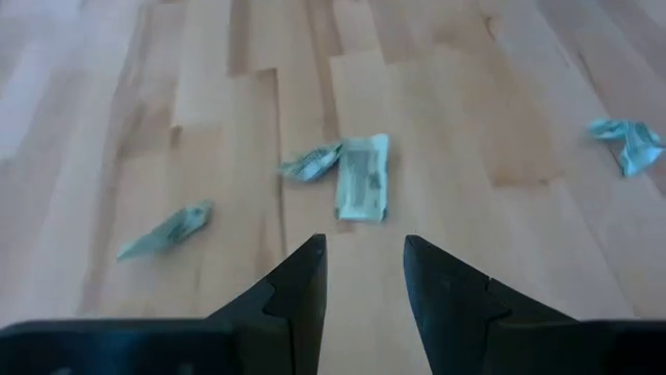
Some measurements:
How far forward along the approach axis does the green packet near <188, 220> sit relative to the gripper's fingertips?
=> 95 mm.
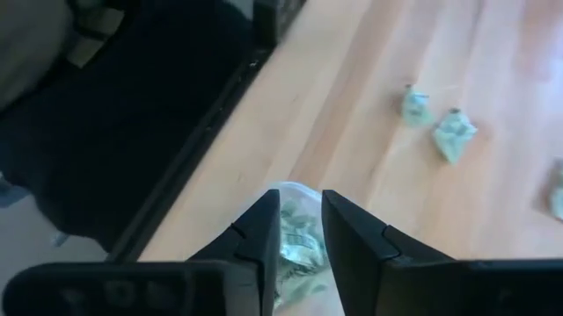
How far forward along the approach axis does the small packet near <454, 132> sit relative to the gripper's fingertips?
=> 163 mm.
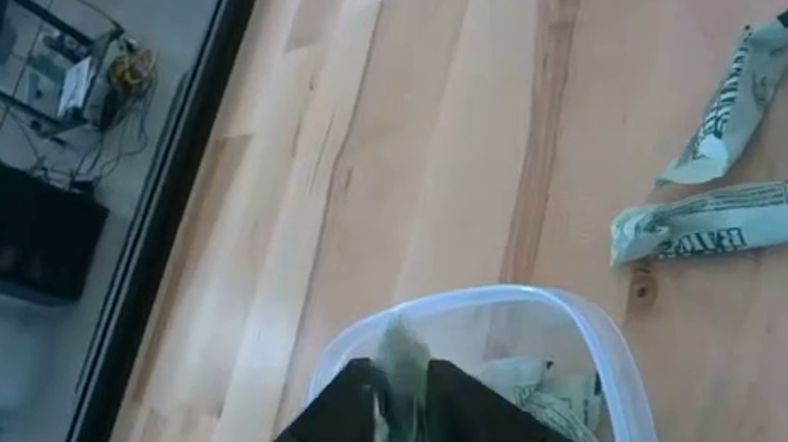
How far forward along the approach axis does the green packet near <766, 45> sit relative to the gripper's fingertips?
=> 70 mm.
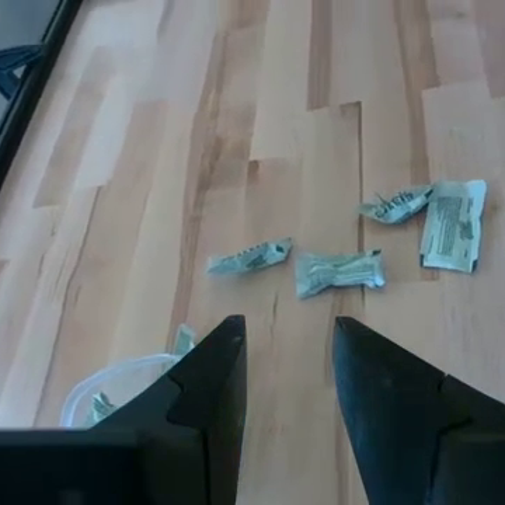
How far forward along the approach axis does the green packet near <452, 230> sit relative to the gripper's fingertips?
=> 163 mm.
